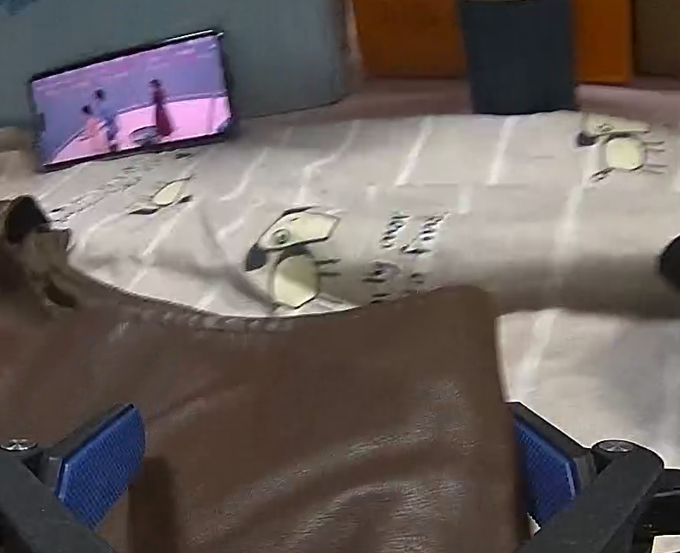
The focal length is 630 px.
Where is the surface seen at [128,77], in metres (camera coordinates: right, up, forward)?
(-0.160, 0.151, 0.453)

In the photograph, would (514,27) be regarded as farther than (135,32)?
No

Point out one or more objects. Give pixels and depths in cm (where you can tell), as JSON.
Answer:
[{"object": "phone", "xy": [135, 97], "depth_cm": 45.8}, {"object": "printed sheet", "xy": [507, 202]}, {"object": "brown garment", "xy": [163, 357]}]

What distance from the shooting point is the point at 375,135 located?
0.39 meters

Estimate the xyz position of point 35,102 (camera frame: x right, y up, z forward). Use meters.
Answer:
(-0.249, 0.142, 0.470)

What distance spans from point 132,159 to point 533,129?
279 millimetres

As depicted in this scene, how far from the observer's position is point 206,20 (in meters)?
0.43

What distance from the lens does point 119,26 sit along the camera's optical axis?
1.441 ft

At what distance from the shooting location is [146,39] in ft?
1.45

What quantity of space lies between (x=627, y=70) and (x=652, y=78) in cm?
2.4

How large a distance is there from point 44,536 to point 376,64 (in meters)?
0.46

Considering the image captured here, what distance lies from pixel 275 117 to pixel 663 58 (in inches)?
11.14

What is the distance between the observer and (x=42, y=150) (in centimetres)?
48.4

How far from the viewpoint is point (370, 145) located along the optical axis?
382mm

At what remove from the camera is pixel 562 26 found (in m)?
0.34

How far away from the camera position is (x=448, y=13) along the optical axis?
0.42 m

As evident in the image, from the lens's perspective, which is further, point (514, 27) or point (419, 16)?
point (419, 16)
